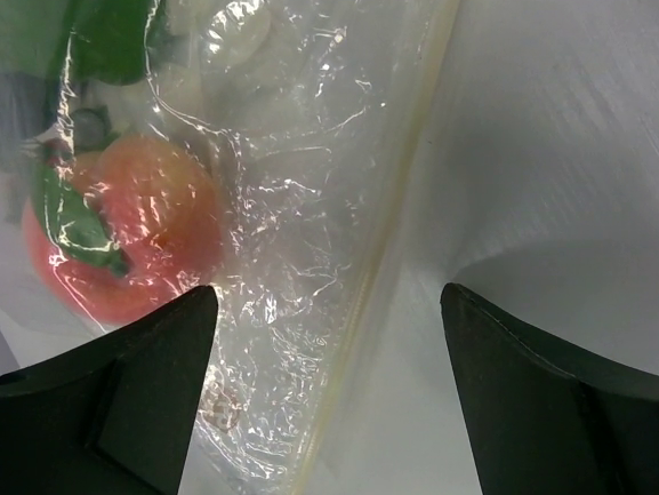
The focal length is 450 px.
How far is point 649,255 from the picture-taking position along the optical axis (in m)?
0.111

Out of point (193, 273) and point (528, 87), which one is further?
point (193, 273)

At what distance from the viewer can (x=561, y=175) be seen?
0.117 meters

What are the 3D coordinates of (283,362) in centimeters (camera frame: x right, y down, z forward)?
(-2.1, 5.4, 21.0)

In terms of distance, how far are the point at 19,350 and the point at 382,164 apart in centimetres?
51.0

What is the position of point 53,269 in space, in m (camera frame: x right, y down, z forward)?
(-0.099, 0.008, 0.158)

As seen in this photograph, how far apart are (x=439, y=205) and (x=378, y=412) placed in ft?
0.303

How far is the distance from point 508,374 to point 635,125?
0.216ft

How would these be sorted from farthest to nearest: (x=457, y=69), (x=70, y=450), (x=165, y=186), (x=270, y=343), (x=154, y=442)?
1. (x=270, y=343)
2. (x=165, y=186)
3. (x=457, y=69)
4. (x=154, y=442)
5. (x=70, y=450)

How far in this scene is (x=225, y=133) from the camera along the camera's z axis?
182 millimetres

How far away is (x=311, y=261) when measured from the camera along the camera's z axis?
0.180 m

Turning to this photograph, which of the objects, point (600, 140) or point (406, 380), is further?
point (406, 380)

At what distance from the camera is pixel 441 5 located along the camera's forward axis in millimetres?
121

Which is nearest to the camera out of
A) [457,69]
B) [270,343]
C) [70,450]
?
[70,450]

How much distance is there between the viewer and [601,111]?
0.107 meters

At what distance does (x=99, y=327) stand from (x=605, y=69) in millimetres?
184

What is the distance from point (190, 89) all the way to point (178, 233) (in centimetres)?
6.8

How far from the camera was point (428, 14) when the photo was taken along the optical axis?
0.405 feet

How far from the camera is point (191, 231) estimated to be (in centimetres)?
16.3

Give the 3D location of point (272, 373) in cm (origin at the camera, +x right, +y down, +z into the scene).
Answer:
(-2.8, 6.1, 21.8)

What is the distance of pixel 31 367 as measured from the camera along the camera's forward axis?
0.082 m

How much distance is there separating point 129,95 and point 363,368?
16.0cm
